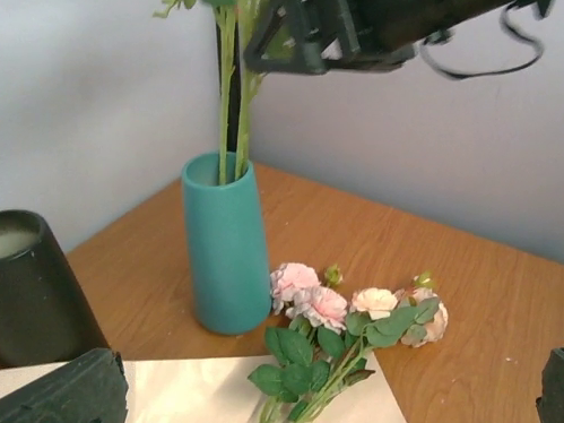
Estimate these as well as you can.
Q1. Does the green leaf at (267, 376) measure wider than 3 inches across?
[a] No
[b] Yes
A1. a

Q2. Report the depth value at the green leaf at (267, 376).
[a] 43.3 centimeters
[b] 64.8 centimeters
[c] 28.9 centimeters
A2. a

